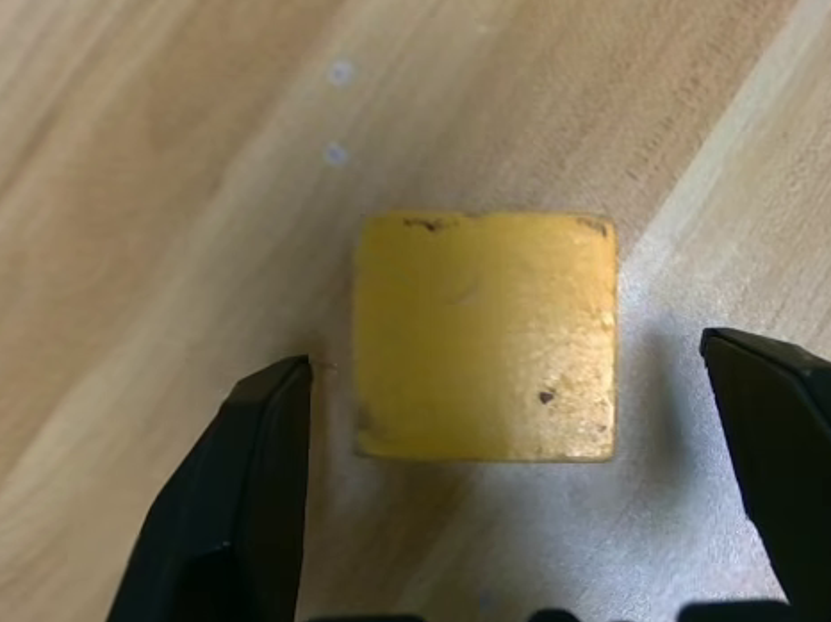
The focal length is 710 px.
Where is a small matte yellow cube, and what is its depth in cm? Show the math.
Location: (485, 337)
Opposite edges: (484, 214), (484, 462)
Apparent size = 462 − 214 = 248 px
True size ≈ 4.2 cm
Depth = focal length × true size / apparent size = 710 × 4.2 / 248 = 12.0 cm
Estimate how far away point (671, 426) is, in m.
0.143
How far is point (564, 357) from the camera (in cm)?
11.8
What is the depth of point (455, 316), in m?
0.119
